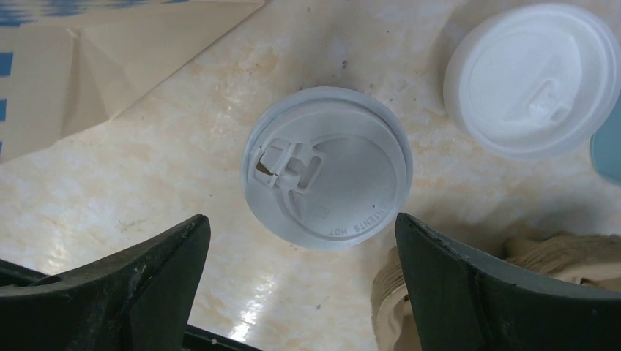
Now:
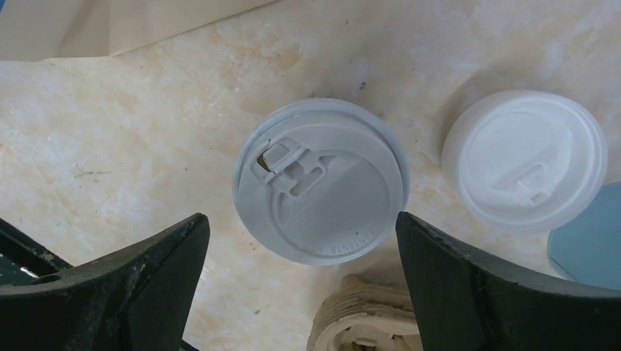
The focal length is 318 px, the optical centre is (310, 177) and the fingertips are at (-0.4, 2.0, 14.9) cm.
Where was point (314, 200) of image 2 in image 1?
[323, 188]
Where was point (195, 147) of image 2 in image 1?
[212, 173]
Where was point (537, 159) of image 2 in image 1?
[544, 75]
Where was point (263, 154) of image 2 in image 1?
[260, 161]
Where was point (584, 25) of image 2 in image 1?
out of view
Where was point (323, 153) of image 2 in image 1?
[314, 142]
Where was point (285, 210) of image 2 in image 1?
[300, 205]
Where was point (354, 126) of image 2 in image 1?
[335, 107]
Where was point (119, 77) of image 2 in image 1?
[128, 133]
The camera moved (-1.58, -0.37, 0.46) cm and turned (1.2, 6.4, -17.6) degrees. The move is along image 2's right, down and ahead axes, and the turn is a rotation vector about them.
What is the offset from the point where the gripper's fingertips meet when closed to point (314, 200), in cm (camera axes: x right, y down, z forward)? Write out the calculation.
In image 1: (323, 188)
Lens distortion: small
Corrected for the turn = (323, 188) rotated by (-1.2, -6.4, 17.6) degrees = (283, 193)
Disparity in x = 283 − 314 = -31 px
Pixels from centre = 283 − 310 = -27 px
Depth = (focal length × move right − pixels from centre × move ahead) / disparity = (318 × (-1.58) − (-27) × 0.46) / (-31) = (-502.44 − (-12.42)) / (-31) = -490.02 / (-31) = 15.8 cm
Right of the camera = (x − centre x) × depth / focal length = (314 − 310) × 15.8 / 318 = 0.2 cm
Down from the camera = (y − centre y) × depth / focal length = (200 − 177) × 15.8 / 318 = 1.1 cm
From the fingertips = (right, down, depth) − fingertips = (0.2, 1.1, 15.8) − (-0.4, 2.0, 14.9) = (0.6, -0.9, 0.9) cm
If I closed now, would that point be between the fingertips? maybe
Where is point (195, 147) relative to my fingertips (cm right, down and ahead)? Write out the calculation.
In image 1: (212, 173)
Lens distortion: small
Corrected for the turn = (212, 173) rotated by (-1.2, -6.4, 17.6) degrees = (177, 143)
Disparity in x = 177 − 195 = -18 px
Pixels from centre = 177 − 310 = -133 px
Depth = (focal length × move right − pixels from centre × move ahead) / disparity = (318 × (-1.58) − (-133) × 0.46) / (-18) = (-502.44 − (-61.18)) / (-18) = -441.26 / (-18) = 24.5 cm
Right of the camera = (x − centre x) × depth / focal length = (195 − 310) × 24.5 / 318 = -8.9 cm
Down from the camera = (y − centre y) × depth / focal length = (147 − 177) × 24.5 / 318 = -2.3 cm
From the fingertips = (right, down, depth) − fingertips = (-8.9, -2.3, 24.5) − (-0.4, 2.0, 14.9) = (-8.5, -4.3, 9.6) cm
If I closed now, would that point be between the fingertips? no
